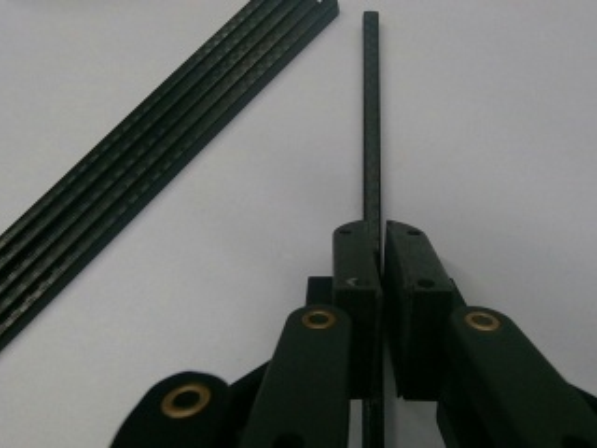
Q1. What's the distance to pixel (435, 124) from the camera position?
A1. Around 5.3 inches.

Q2. What's the camera's distance to the single thin black rod at (370, 112)?
A2. I'd estimate 5.4 inches.

Q3. From this vantage point, how far off is pixel (99, 92)?
A3. Around 6.4 inches.

